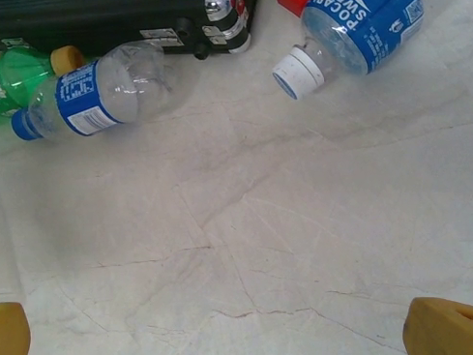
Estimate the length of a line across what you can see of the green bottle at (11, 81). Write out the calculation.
Real span ≈ 5.2 cm
Edge pixels: (0, 54), (23, 107)
Apparent span = √((23 - 0)² + (107 - 54)²) = 58 px
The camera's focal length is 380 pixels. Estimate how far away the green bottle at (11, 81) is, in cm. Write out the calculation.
Depth = focal length · real span / apparent span = 380 · 5.2 / 58 = 34.1 cm
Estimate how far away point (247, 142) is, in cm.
29.3
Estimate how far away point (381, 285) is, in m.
0.232
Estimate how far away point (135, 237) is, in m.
0.308
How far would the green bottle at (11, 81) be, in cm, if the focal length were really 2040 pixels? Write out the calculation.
Depth = focal length · real span / apparent span = 2040 · 5.2 / 58 = 182.9 cm
